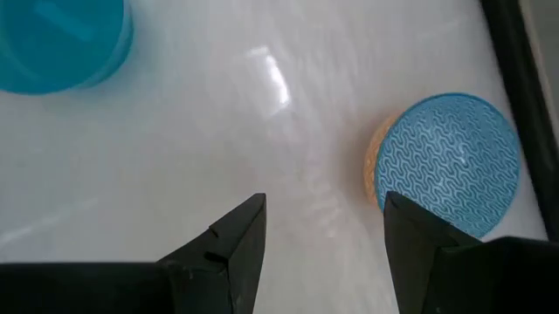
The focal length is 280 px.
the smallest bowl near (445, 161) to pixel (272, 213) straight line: 15.3 centimetres
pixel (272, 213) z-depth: 26.3 centimetres
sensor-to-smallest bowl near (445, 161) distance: 22.2 centimetres
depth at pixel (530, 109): 27.4 centimetres
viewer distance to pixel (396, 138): 21.1 centimetres
